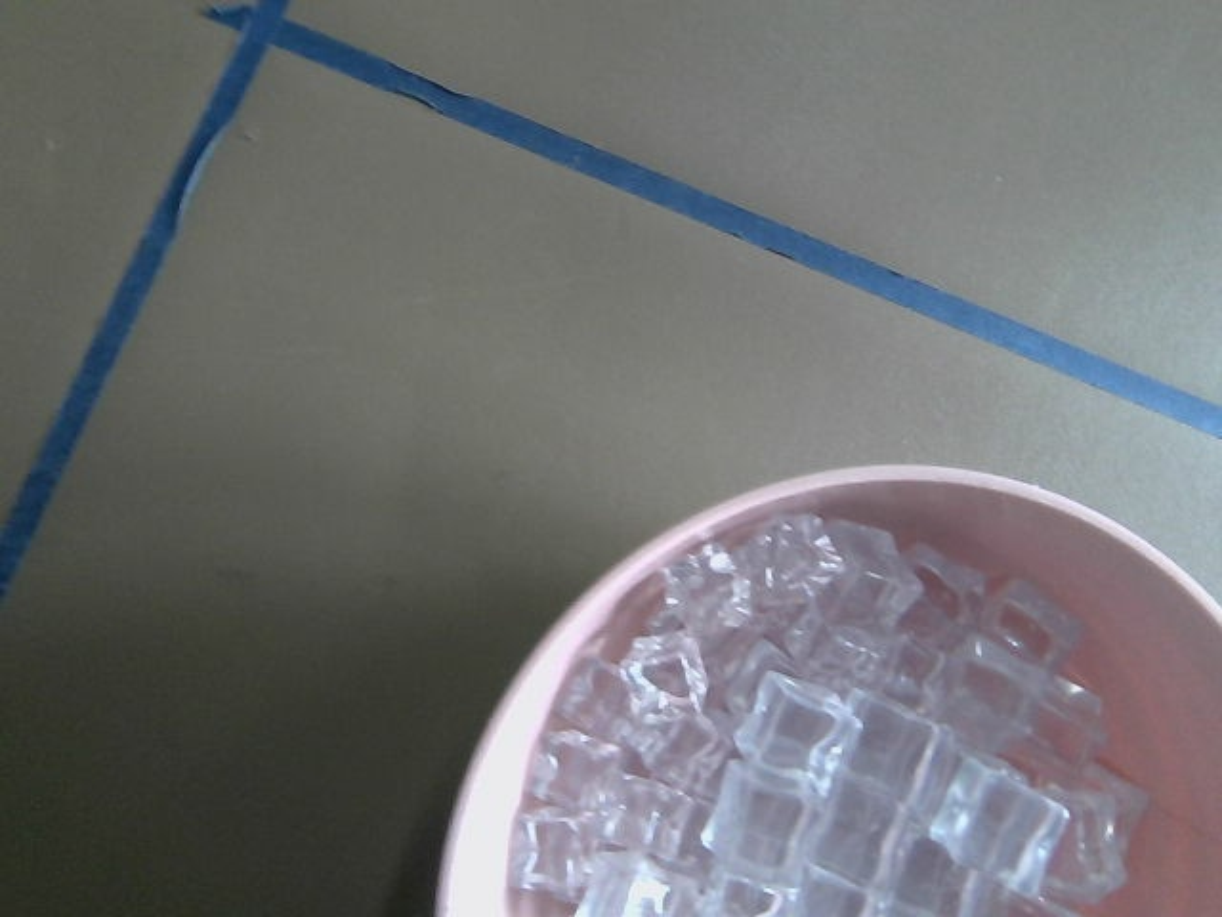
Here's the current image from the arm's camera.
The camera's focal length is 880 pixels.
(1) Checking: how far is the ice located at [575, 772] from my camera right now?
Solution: 24.3 centimetres, roughly.
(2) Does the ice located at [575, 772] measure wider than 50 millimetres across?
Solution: No
